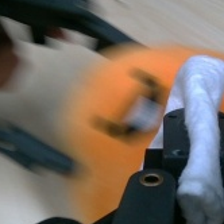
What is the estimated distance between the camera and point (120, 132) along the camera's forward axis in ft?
0.344

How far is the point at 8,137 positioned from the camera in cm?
13.5

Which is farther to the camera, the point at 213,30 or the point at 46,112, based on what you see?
the point at 213,30

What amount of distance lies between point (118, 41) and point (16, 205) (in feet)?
0.426

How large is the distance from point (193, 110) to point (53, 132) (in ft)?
0.576

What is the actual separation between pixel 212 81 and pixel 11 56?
0.139 metres

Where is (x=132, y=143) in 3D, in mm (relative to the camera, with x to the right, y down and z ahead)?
(8, 11, 103)

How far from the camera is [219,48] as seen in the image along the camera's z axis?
282 mm

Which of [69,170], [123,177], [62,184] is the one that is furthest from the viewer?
[62,184]

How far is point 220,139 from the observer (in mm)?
80

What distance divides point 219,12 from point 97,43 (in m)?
0.217

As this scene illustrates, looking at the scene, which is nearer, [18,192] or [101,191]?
[101,191]

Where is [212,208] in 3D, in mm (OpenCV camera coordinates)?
(24, 23, 67)

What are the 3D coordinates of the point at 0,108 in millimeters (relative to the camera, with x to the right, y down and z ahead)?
(-95, -3, 276)

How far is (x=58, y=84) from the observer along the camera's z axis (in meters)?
0.285

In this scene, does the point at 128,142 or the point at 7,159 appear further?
the point at 7,159

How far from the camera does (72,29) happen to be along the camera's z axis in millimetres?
170

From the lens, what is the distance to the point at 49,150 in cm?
13.7

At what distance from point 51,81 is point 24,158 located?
16.2 centimetres

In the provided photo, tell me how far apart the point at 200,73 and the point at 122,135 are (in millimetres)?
37

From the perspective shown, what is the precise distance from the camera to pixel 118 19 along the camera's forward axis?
1.125 feet

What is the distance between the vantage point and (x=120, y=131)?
0.345ft

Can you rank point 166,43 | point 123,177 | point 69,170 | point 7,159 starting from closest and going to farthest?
point 123,177 < point 69,170 < point 7,159 < point 166,43
